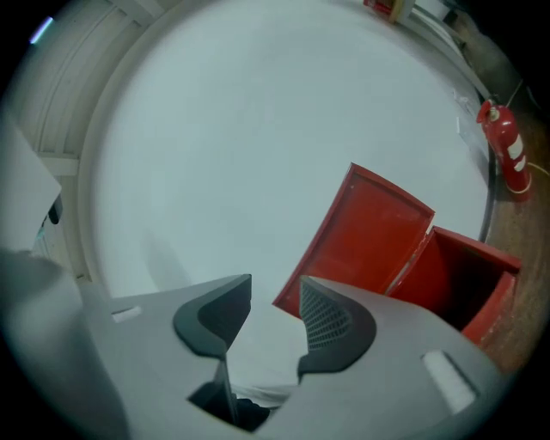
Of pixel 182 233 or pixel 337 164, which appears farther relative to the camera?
pixel 182 233

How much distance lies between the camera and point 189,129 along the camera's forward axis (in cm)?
23.1

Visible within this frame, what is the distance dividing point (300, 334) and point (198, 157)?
44.7 cm

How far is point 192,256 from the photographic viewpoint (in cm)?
27.0

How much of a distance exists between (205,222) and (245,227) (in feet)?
0.298

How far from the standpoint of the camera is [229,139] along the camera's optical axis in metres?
0.211

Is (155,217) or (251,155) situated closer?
(251,155)

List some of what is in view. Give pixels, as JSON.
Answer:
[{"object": "lid", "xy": [374, 233]}]

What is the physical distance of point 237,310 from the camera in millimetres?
83

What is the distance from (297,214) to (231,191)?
0.407 ft

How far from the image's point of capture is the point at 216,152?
8.72 inches

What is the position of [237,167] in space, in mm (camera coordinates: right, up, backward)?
(-67, 88, -215)

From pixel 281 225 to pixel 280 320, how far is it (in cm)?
21.2

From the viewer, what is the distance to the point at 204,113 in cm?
21.7

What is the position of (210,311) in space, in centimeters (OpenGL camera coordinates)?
(-3.6, -5.2, -5.8)

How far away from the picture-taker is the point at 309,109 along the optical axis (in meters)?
0.171

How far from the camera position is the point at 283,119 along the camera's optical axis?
183 millimetres
